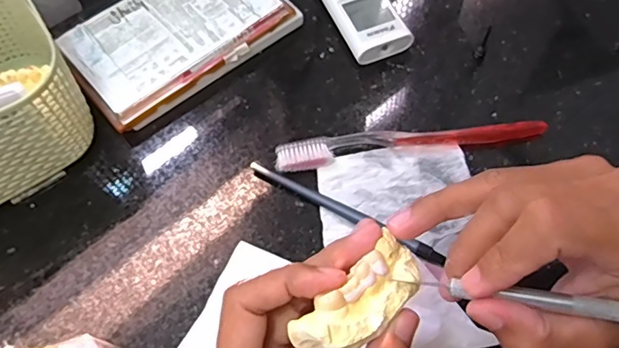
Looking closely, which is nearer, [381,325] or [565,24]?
[381,325]

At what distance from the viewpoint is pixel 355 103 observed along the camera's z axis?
370 millimetres

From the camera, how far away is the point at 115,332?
0.305m

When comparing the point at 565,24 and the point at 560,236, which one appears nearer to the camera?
the point at 560,236

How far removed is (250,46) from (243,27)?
0.048ft

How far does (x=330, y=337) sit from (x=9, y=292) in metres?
0.225

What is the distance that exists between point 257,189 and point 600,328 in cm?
21.6

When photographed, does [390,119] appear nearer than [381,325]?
No

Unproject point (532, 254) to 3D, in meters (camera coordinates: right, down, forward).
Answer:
(0.081, 0.029, 0.179)

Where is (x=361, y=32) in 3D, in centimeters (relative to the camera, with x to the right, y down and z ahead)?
(4.0, -10.6, 37.6)

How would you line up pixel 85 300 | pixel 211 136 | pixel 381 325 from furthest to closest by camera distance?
pixel 211 136
pixel 85 300
pixel 381 325

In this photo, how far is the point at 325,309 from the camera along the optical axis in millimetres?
201

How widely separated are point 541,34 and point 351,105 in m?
0.168

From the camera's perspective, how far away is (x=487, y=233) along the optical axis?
199 mm

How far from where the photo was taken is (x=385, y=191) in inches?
13.29

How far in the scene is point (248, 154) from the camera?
35.5 cm

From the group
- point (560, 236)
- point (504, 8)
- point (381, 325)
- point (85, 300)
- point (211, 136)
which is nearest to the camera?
point (560, 236)

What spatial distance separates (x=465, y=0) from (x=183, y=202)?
27.8 centimetres

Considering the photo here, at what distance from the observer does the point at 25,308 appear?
12.38 inches

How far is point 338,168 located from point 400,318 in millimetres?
149

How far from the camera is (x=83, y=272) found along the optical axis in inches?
12.71

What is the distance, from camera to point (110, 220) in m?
0.337

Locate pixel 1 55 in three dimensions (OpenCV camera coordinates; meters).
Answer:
(-0.217, -0.084, 0.374)
